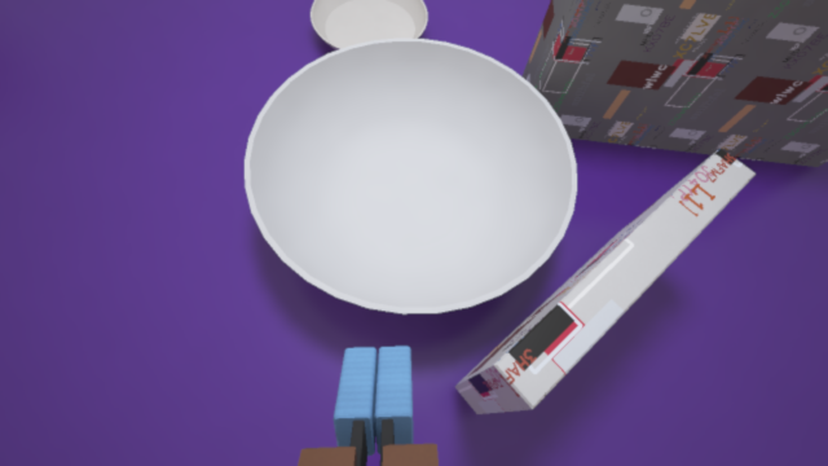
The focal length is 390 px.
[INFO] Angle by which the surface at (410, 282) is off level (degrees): 40
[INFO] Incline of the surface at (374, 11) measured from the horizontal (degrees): 0
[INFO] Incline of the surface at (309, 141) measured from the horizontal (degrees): 46
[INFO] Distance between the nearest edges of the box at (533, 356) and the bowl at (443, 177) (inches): 0.6
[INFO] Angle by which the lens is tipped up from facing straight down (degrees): 26
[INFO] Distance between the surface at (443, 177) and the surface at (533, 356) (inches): 6.6
